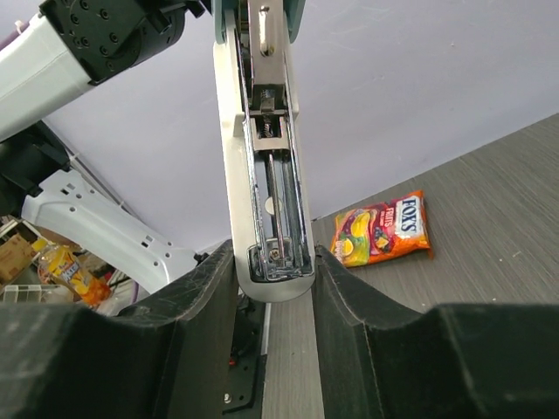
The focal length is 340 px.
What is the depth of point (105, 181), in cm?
72.7
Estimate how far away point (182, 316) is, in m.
0.07
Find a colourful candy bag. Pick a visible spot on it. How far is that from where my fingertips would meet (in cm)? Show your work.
Where the fingertips would meet: pixel (274, 250), depth ≈ 14.9 cm
Colourful candy bag: pixel (376, 233), depth ≈ 49.6 cm
Forward = object depth - fingertip depth = 49.6 - 14.9 = 34.7 cm
Right of the fingertips ≈ 14.1 cm
Down from the fingertips ≈ 1.7 cm
Total distance = sqrt(forward^2 + right^2 + down^2) = sqrt(34.7^2 + 14.1^2 + 1.7^2) = 37.5 cm
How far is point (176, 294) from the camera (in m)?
0.09
